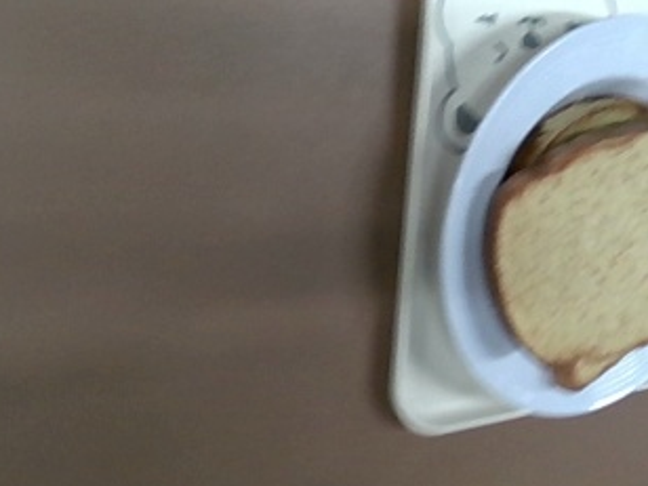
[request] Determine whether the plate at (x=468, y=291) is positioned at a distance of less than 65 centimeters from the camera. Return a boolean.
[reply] True
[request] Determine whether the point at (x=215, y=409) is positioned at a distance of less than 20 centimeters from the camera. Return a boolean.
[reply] False
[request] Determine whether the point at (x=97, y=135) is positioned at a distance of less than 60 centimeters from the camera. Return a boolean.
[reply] True
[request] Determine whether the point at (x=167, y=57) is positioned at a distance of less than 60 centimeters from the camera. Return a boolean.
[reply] True
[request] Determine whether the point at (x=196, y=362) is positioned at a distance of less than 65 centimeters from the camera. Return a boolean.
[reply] True
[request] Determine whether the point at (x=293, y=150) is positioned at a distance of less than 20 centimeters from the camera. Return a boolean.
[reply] False
